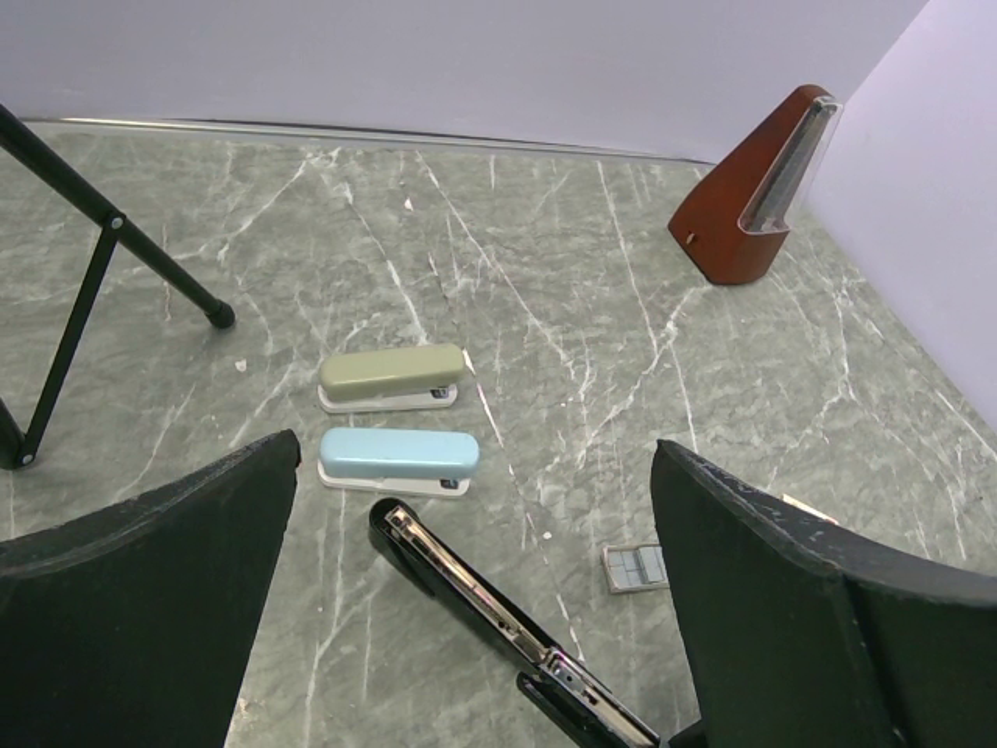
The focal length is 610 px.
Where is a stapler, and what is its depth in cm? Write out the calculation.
Position in the image: (393, 460)
Endpoints: (320, 457), (476, 465)
Size in pixels = sqrt((476 - 320)^2 + (465 - 457)^2) = 156 px
Actual size ≈ 10.1 cm
Depth = focal length * actual size / size in pixels = 610 * 10.1 / 156 = 39.5 cm
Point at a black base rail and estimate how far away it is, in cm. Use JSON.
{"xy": [102, 214], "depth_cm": 30.6}
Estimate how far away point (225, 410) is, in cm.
42.6
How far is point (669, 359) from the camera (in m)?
0.596
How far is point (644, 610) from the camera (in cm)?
43.4
